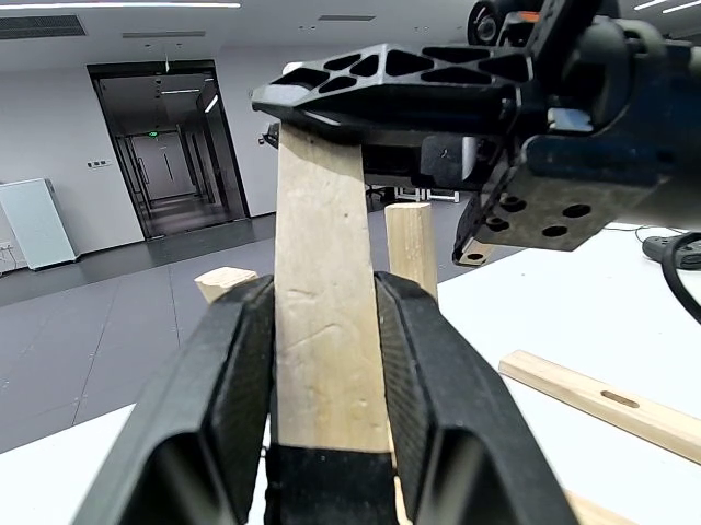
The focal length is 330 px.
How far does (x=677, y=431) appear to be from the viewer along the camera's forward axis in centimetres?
24.7

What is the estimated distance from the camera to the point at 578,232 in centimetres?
10.9

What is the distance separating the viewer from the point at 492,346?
387mm

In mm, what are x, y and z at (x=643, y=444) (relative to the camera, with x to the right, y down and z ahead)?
(234, 133, 259)

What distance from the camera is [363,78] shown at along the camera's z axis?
10.3 centimetres

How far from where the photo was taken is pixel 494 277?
0.557m

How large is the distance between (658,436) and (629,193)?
0.273 m

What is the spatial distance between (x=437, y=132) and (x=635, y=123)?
5.2cm

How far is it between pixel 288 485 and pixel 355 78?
0.376ft

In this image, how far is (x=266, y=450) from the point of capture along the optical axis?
83 millimetres

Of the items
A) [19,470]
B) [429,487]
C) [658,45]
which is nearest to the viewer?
[429,487]

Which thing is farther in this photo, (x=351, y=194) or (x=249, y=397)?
(x=351, y=194)

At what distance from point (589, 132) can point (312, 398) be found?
102 millimetres

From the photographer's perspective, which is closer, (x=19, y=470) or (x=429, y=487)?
(x=429, y=487)

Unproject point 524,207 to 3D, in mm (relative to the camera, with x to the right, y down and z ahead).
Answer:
(55, -21, 102)

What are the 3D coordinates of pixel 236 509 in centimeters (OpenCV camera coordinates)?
(-2.0, 4.4, 6.2)

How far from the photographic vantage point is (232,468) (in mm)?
61

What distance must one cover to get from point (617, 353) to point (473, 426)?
0.410m

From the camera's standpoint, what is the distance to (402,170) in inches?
5.34

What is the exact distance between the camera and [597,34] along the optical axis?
0.293 ft

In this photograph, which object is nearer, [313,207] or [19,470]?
[313,207]

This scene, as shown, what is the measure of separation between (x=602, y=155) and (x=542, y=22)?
0.045 metres

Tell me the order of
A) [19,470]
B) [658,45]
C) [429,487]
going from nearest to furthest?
1. [429,487]
2. [658,45]
3. [19,470]
